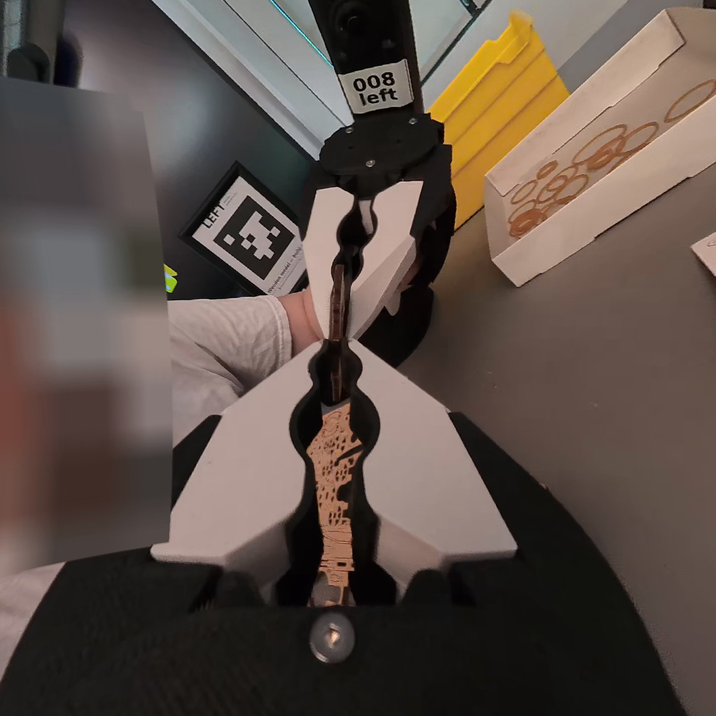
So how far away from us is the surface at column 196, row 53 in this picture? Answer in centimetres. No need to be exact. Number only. 126
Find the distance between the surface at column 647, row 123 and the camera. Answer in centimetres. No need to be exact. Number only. 31
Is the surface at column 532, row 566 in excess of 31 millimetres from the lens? Yes
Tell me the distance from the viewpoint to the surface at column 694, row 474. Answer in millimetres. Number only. 144
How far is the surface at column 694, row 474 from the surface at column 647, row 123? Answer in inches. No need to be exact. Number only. 11
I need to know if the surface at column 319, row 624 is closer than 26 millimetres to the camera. No
